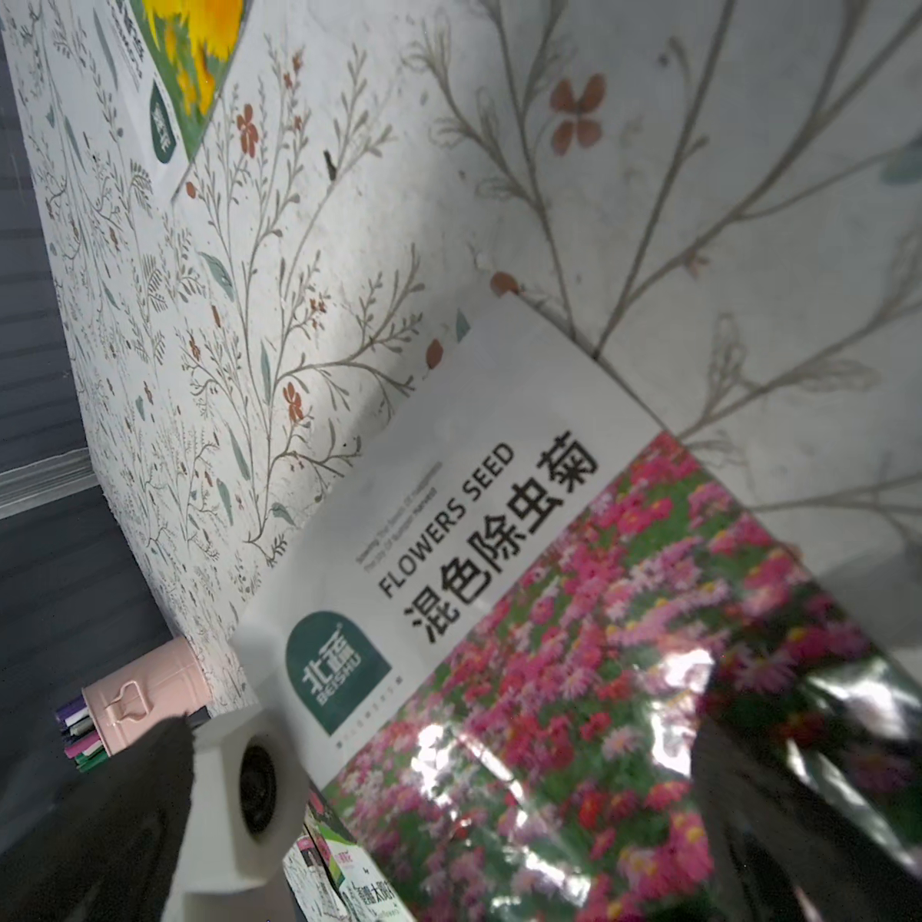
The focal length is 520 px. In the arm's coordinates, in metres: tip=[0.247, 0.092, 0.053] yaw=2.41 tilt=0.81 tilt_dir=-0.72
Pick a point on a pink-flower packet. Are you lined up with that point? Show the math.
Pink-flower packet: pixel (575, 639)
Where the gripper would land if lowered straight down: (553, 654)
Error right in the picture ≈ 0.002 m
Error up in the picture ≈ 0.003 m
Picture right, in the arm's axes = (cos(yaw), sin(yaw)) = (cos(2.41), sin(2.41)) = (-0.744, 0.668)
Picture up, in the arm's axes = (-sin(yaw), cos(yaw)) = (-0.668, -0.744)
Move = error right × picture right + error up × picture up = 0.002 × (-0.744, 0.668) + 0.003 × (-0.668, -0.744) = (-0.003, -0.001) m
Goal = tip + move = (0.247, 0.092) + (-0.003, -0.001) = (0.244, 0.091) m
Distance to move = √((-0.003)² + (-0.001)²) = 0.003 m
Lined up (within 0.02 m)? 0.003 < 0.02, so yes
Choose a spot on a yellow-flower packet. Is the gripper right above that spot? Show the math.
Yellow-flower packet: pixel (184, 63)
Where the gripper would land if lowered straight down: (553, 654)
Error right in the picture ≈ -0.189 m
Error up in the picture ≈ 0.121 m
Picture right, in the arm's axes = (cos(yaw), sin(yaw)) = (cos(2.41), sin(2.41)) = (-0.744, 0.668)
Picture up, in the arm's axes = (-sin(yaw), cos(yaw)) = (-0.668, -0.744)
Move = error right × picture right + error up × picture up = -0.189 × (-0.744, 0.668) + 0.121 × (-0.668, -0.744) = (0.060, -0.216) m
Goal = tip + move = (0.247, 0.092) + (0.060, -0.216) = (0.307, -0.124) m
Distance to move = √(0.060² + (-0.216)²) = 0.224 m
Lined up (within 0.02 m)? 0.224 ≥ 0.02, so no
